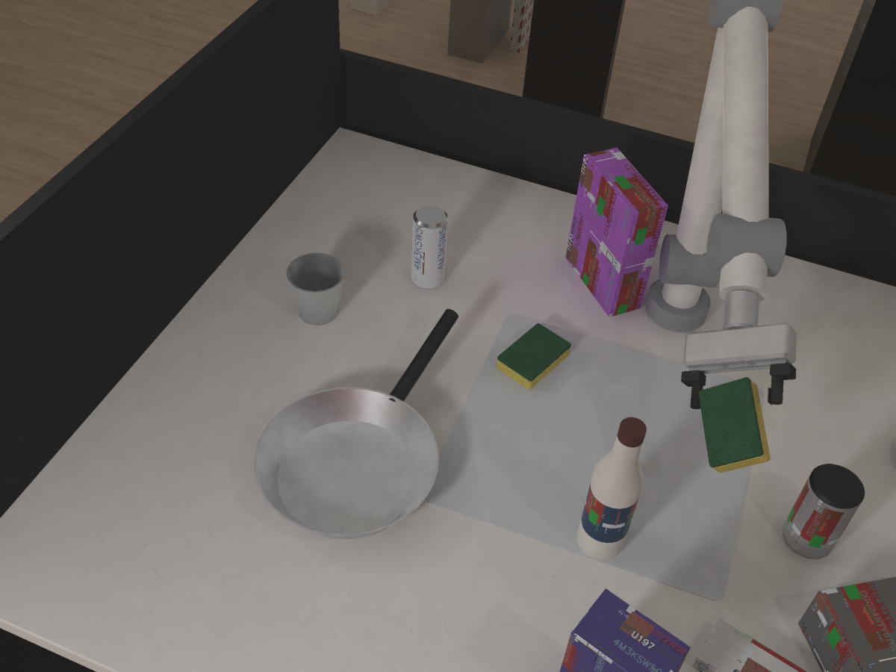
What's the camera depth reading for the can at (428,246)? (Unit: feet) 5.0 ft.
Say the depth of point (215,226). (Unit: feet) 5.1 ft.
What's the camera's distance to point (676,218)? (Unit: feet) 5.8 ft.
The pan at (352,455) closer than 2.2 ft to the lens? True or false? False.
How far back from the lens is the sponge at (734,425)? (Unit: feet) 3.8 ft.
